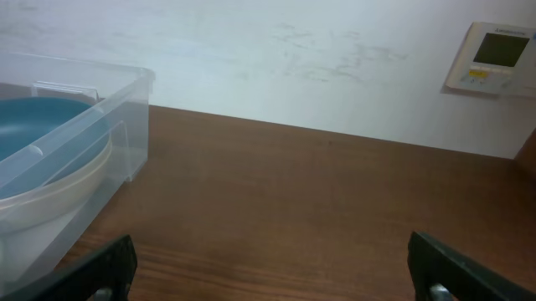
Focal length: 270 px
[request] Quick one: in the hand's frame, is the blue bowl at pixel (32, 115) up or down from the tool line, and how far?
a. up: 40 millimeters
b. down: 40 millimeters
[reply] b
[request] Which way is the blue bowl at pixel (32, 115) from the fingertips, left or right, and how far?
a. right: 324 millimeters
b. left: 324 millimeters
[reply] b
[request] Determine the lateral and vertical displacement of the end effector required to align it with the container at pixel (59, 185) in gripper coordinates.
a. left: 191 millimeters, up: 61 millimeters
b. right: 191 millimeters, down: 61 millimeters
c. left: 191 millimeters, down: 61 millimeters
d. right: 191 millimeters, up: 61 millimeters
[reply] c
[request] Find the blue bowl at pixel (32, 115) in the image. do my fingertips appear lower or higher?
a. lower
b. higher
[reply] a
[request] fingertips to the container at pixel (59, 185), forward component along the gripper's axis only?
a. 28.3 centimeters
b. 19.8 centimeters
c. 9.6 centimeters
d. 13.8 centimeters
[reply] d
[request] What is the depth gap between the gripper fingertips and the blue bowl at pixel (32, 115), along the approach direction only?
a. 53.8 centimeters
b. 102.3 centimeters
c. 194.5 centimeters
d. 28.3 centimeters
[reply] d
